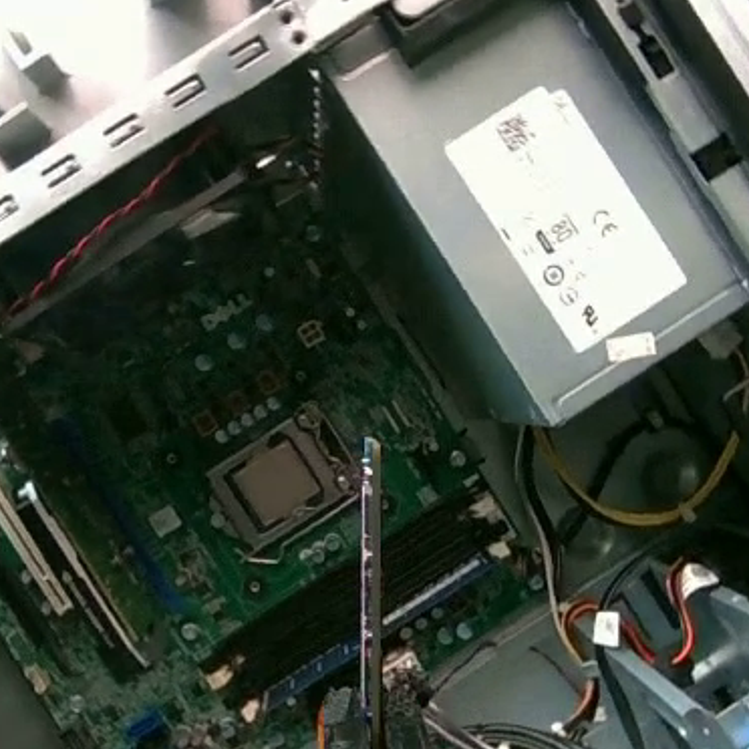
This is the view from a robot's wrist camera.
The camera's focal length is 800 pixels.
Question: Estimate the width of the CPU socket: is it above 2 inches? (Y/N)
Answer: Y

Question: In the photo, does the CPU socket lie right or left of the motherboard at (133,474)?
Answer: Right

